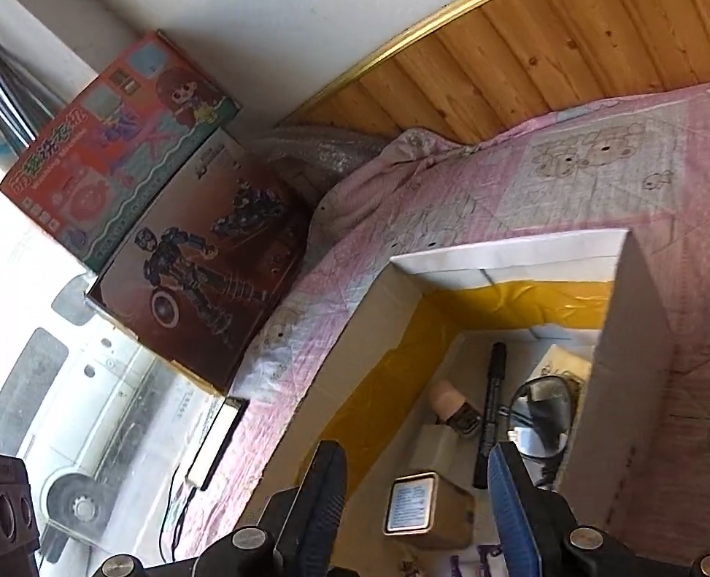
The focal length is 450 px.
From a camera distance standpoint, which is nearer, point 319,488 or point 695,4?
point 319,488

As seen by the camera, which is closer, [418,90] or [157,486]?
[418,90]

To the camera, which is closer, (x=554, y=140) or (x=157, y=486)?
(x=554, y=140)

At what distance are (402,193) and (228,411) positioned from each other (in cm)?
48.7

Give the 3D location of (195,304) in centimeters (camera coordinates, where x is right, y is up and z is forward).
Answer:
(-30.2, -2.5, 81.1)

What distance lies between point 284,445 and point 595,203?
391mm

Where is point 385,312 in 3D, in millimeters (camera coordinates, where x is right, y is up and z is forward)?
(27, -21, 391)

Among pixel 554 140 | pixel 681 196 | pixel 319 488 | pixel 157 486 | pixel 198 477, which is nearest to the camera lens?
pixel 319 488

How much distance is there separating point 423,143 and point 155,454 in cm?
394.9

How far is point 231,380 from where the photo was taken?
2.698 feet

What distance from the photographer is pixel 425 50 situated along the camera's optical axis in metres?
0.625

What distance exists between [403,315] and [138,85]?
0.790m

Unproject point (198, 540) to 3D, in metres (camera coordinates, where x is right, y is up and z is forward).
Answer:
(-0.248, -0.365, 0.567)

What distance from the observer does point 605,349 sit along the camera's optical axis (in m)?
0.187

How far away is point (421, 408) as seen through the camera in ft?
1.328

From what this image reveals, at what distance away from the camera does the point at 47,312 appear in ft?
12.700

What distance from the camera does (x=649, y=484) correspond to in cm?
21.9

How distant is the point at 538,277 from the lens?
0.984ft

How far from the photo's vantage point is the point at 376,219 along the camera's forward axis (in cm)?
78.2

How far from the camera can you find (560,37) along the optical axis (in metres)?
0.497

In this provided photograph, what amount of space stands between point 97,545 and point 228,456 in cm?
456.1

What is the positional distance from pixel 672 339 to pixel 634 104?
395 millimetres

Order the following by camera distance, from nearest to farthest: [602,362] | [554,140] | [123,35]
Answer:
[602,362]
[554,140]
[123,35]
